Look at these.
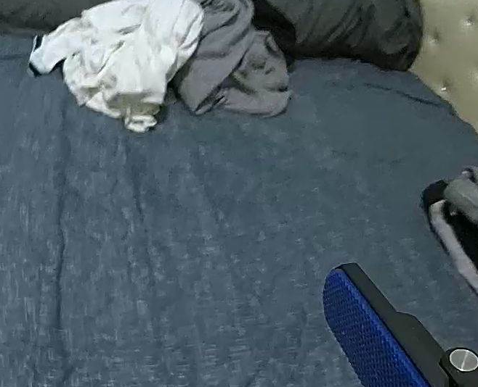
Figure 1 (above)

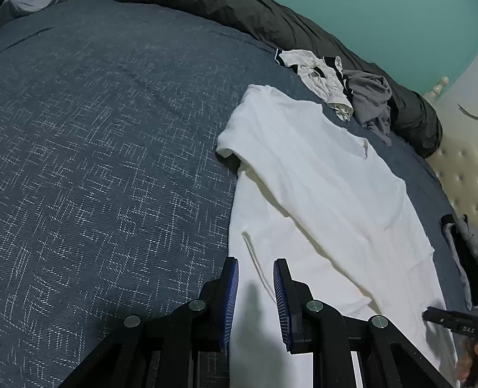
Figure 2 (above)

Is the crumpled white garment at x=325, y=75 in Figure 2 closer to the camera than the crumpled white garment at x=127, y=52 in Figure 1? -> yes
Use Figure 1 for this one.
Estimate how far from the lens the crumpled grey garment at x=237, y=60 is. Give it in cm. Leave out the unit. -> 86.1
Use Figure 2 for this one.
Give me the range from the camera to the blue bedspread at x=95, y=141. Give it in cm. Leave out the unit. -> 14.9
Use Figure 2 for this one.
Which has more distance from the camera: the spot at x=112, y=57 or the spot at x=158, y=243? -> spot at x=112, y=57
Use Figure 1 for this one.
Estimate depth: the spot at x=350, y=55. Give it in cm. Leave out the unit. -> 113.3
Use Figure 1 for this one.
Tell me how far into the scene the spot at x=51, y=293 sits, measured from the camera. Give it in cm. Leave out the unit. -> 44.4
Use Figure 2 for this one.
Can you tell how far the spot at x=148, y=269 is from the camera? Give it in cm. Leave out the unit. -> 12.3
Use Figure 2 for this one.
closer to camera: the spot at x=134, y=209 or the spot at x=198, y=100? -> spot at x=134, y=209
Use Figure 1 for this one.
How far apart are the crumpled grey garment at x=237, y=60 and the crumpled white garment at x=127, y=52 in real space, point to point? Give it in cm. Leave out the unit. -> 22.2
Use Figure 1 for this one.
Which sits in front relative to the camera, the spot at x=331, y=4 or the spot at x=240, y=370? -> spot at x=240, y=370
